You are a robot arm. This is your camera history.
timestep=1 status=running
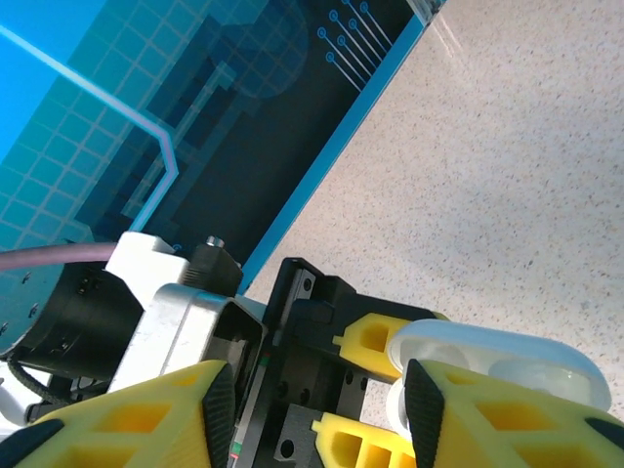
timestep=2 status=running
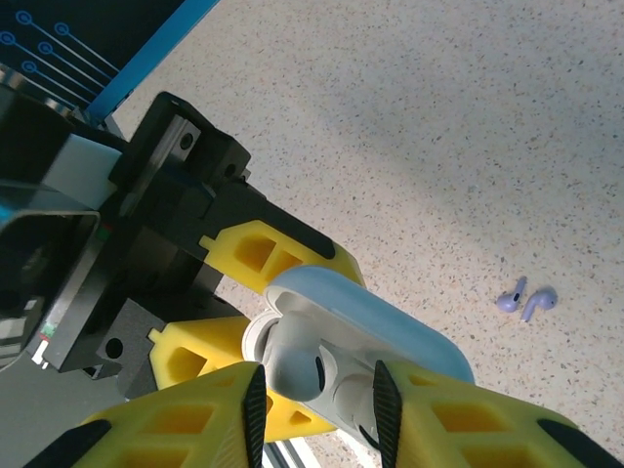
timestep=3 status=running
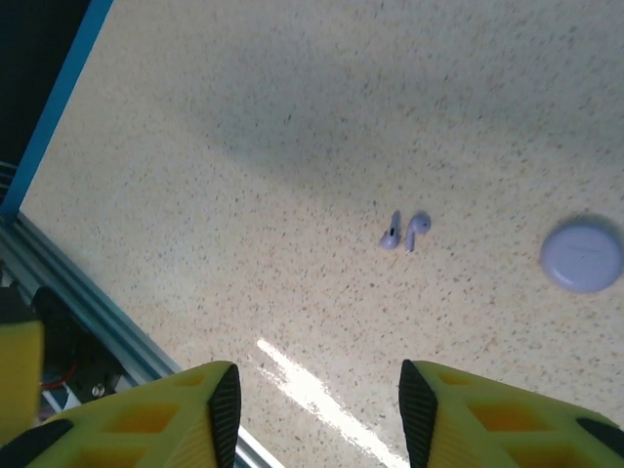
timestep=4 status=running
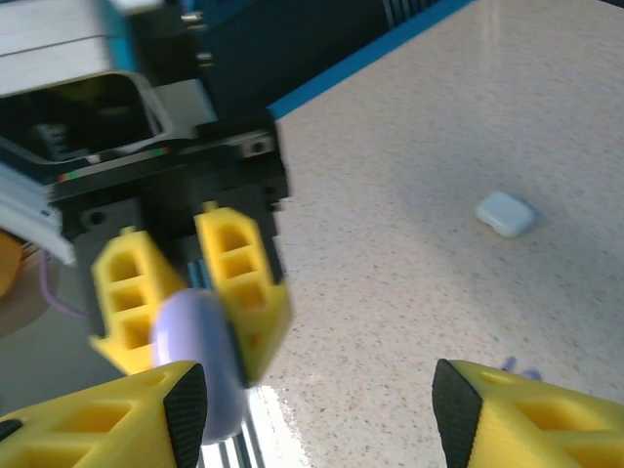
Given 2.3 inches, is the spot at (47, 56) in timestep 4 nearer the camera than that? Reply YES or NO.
NO.
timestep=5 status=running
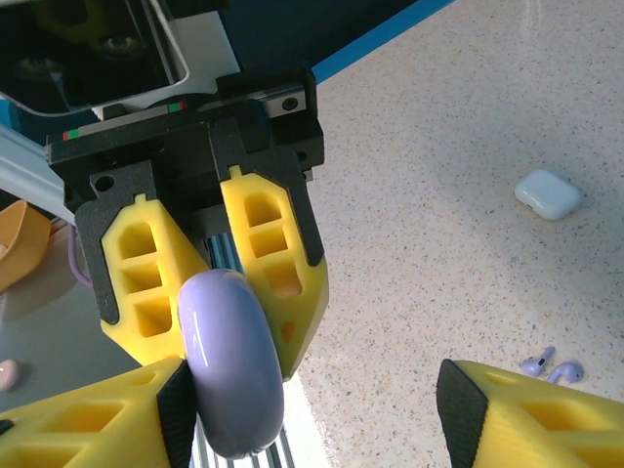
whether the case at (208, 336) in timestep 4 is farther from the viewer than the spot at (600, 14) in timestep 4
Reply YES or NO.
NO.
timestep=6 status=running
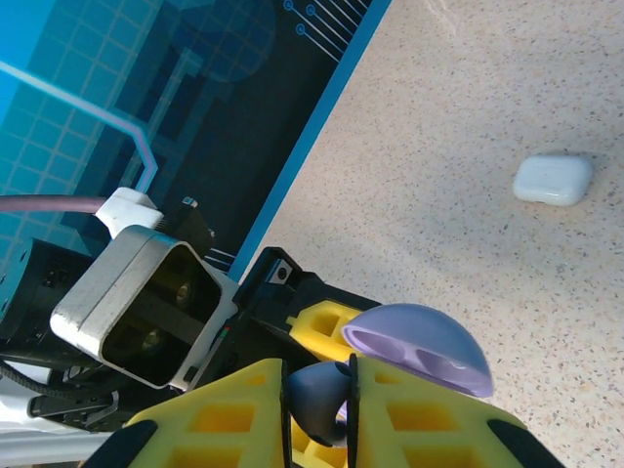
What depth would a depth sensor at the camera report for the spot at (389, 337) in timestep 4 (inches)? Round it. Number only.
16
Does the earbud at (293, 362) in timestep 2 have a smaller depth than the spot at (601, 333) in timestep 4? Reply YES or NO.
YES.
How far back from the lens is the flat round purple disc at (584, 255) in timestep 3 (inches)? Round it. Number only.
10
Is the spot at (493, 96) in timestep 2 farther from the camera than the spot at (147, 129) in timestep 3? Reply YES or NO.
NO.
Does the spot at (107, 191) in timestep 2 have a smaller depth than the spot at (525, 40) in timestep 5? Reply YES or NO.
YES.
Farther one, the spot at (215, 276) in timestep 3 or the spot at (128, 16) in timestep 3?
spot at (128, 16) in timestep 3
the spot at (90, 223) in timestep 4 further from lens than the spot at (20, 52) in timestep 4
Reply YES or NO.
YES.
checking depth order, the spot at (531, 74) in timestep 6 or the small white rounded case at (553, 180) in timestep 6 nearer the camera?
small white rounded case at (553, 180) in timestep 6
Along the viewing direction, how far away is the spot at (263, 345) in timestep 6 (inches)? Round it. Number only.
7
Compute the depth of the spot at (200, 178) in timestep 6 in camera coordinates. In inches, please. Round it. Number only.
27
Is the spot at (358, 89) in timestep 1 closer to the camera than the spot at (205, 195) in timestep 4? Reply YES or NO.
NO.
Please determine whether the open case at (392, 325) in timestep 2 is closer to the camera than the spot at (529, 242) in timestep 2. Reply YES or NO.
YES.
